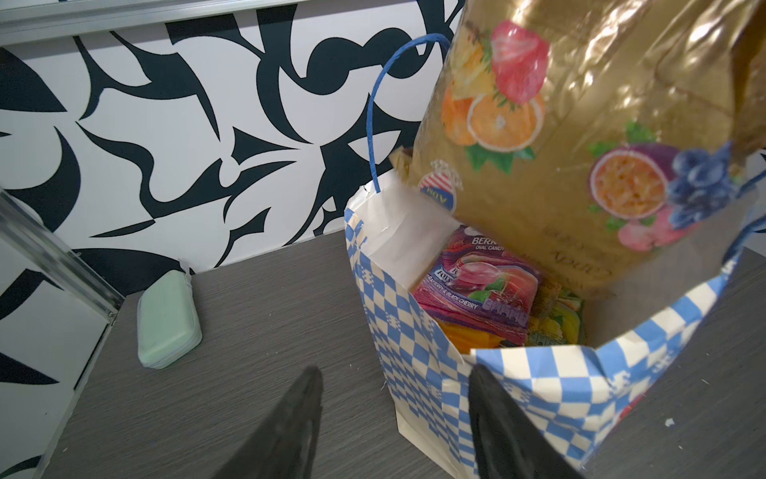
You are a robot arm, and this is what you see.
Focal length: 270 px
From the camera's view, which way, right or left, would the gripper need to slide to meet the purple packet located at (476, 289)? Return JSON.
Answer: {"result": "right"}
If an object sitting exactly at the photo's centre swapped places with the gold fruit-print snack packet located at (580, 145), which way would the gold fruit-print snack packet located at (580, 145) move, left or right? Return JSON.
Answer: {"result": "left"}
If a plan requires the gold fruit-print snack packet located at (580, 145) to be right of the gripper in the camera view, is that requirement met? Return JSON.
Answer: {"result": "yes"}
